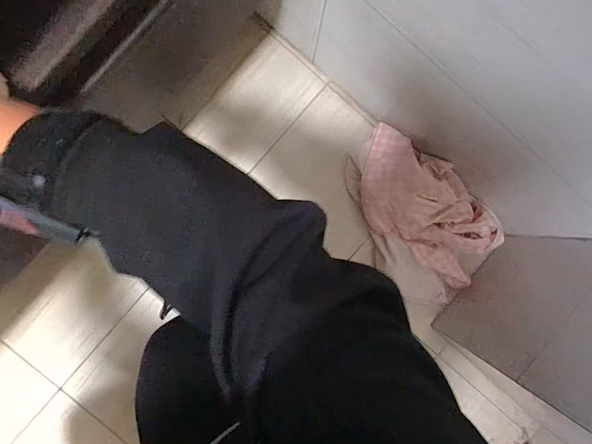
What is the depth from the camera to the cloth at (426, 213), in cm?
69.8
